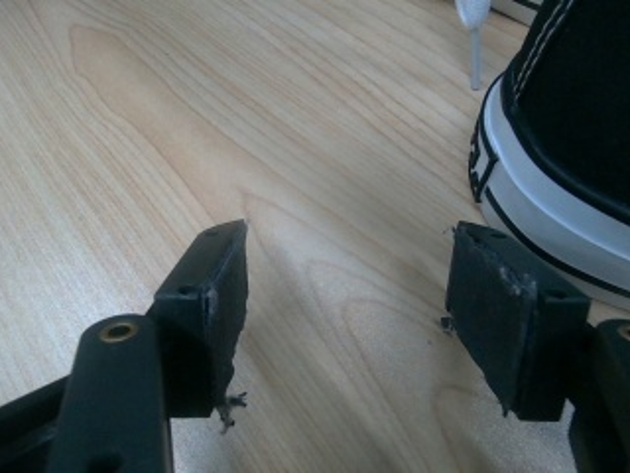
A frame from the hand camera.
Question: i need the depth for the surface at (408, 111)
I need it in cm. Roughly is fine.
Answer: Around 14 centimeters

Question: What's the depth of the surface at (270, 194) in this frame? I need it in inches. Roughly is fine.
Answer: Around 5 inches

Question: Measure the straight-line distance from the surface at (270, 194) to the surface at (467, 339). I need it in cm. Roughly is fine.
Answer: Around 7 centimeters

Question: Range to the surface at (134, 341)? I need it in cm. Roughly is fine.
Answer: Around 6 centimeters

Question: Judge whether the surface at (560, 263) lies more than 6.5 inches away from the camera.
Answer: No

